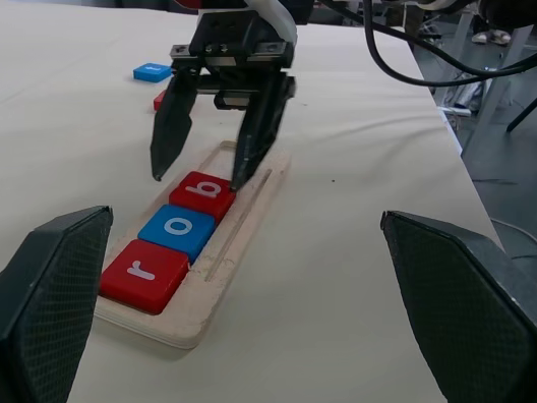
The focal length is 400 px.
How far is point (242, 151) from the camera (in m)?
0.207
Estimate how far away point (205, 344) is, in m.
0.150
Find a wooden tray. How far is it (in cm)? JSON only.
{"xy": [180, 327], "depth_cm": 14.6}
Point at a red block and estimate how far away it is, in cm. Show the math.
Location: (143, 277)
Opposite edges: (111, 263), (177, 287)
Apparent size = √((177 - 111)² + (287 - 263)²) = 70 px
Actual size ≈ 2.9 cm
Distance = focal length · actual size / apparent size = 400 · 2.9 / 70 = 16.6 cm
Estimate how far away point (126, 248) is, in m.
0.174
